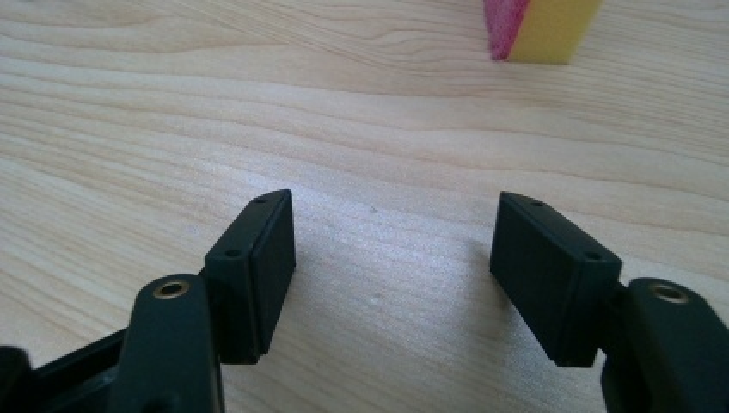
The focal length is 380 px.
Q: Compare the depth of point column 277, row 367 and point column 416, row 193. Which is farther?
A: point column 416, row 193
Q: Identify whichever of point column 344, row 55 and point column 532, row 303 lies farther from the camera.
A: point column 344, row 55
Q: If you stretched a string from point column 344, row 55 straight to point column 416, row 193, how long would it be? (in centimeters)
A: 6.9
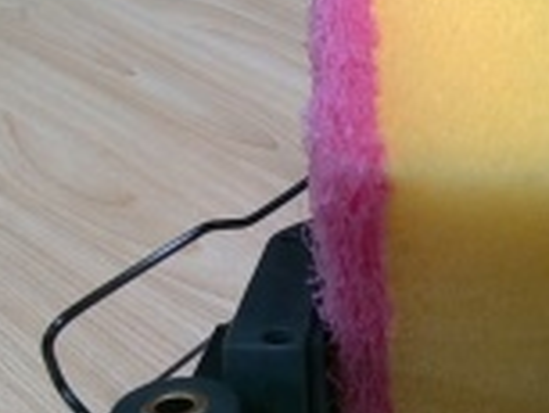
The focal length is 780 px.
Q: Compare the depth of point column 156, row 296 and point column 12, row 30. Which is farther?
A: point column 12, row 30
Q: Identify whichever of point column 130, row 184 and point column 181, row 292 lies farther from the camera.
A: point column 130, row 184
Q: If you stretched a string from point column 12, row 30 straight to point column 156, row 296, how long would it be? (in centimeters)
A: 22.4
